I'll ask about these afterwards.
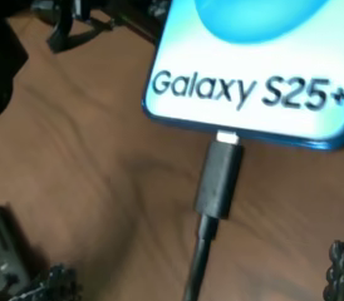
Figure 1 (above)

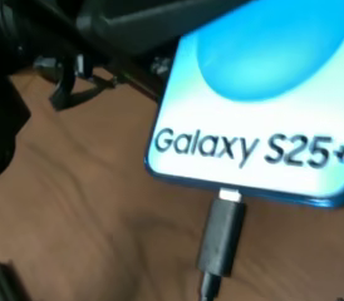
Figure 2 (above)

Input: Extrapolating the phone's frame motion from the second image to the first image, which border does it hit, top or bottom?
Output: top
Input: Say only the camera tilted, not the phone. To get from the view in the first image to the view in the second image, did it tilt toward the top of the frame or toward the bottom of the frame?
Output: toward the top of the frame
